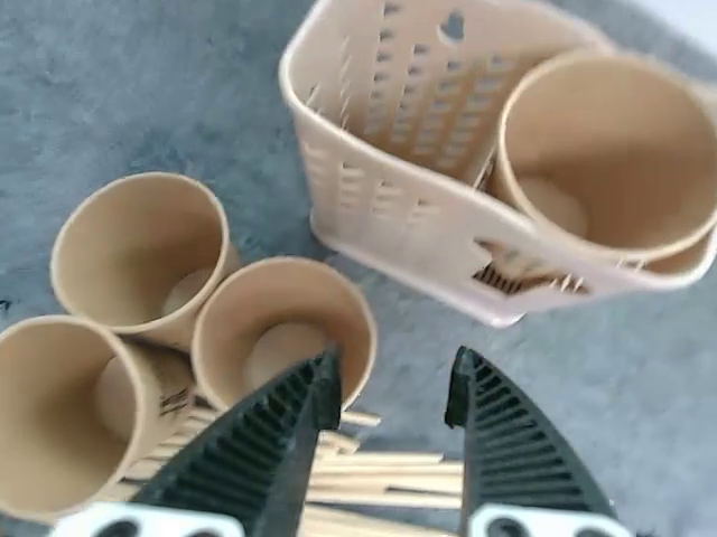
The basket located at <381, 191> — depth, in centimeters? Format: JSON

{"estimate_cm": 19.0}

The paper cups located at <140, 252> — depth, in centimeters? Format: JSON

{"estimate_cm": 25.4}

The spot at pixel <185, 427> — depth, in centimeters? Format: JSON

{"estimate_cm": 27.7}

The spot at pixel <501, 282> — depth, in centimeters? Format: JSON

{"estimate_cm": 24.5}

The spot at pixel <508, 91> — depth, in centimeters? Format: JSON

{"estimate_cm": 21.4}

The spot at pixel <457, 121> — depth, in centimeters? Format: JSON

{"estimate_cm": 24.9}

